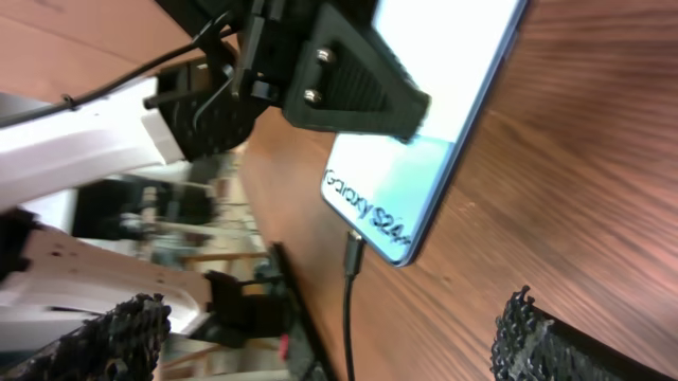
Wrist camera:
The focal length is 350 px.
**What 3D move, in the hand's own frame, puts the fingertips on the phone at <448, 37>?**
right by 41 mm; up by 70 mm; forward by 67 mm

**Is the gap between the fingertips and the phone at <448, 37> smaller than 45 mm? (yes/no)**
no

